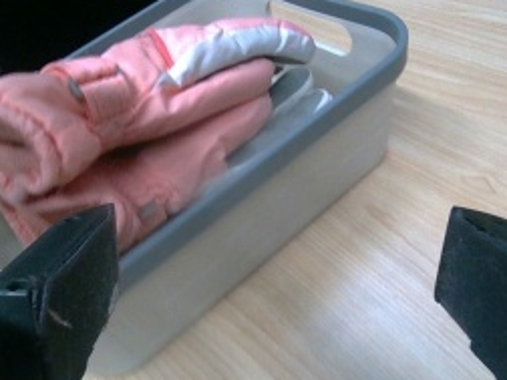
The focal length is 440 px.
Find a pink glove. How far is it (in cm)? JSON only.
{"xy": [39, 123], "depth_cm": 17.4}
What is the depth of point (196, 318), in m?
0.253
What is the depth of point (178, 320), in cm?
24.0
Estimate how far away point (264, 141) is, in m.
0.267
